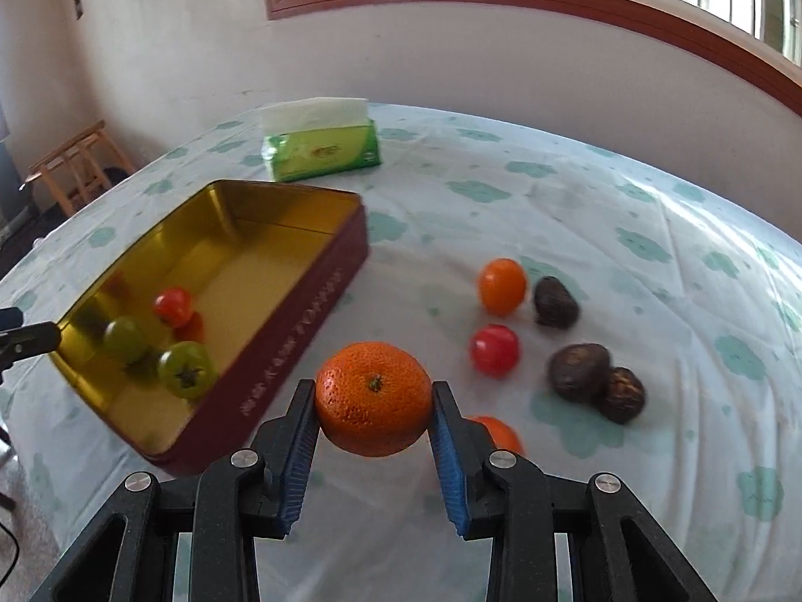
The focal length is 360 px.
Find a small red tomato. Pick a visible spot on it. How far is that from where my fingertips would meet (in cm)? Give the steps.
Where the fingertips would meet: at (374, 395), depth ≈ 12.9 cm
Small red tomato: at (495, 345), depth ≈ 19.6 cm
Ahead = object depth - fingertip depth = 19.6 - 12.9 = 6.7 cm
Right of the fingertips ≈ 6.9 cm
Down from the fingertips ≈ -0.9 cm
Distance = √(ahead² + right² + down²) = √(6.7² + 6.9² + (-0.9)²) = 9.7 cm
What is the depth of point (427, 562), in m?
0.14
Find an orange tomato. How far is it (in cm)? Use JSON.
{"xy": [502, 283], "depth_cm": 22.2}
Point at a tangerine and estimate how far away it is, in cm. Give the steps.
Pixel: (374, 390)
Edges: (315, 399), (431, 399)
Apparent size = 431 - 315 = 116 px
True size ≈ 3.5 cm
Distance = focal length · true size / apparent size = 360 · 3.5 / 116 = 10.9 cm
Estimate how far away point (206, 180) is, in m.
0.45
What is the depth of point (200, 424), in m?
0.15
